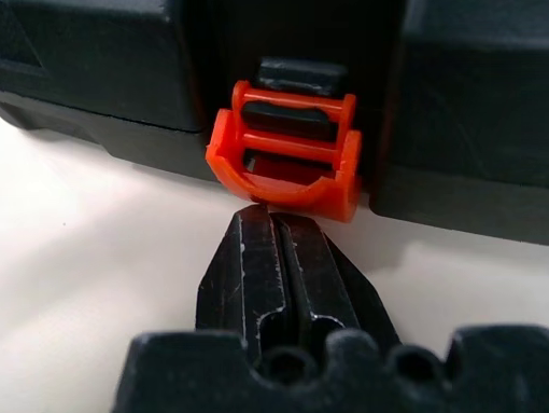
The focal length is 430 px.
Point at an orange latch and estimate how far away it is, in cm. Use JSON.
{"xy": [308, 176], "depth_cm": 8.7}
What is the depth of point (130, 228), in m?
0.119
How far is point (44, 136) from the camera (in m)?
0.147
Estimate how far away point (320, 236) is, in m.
0.088
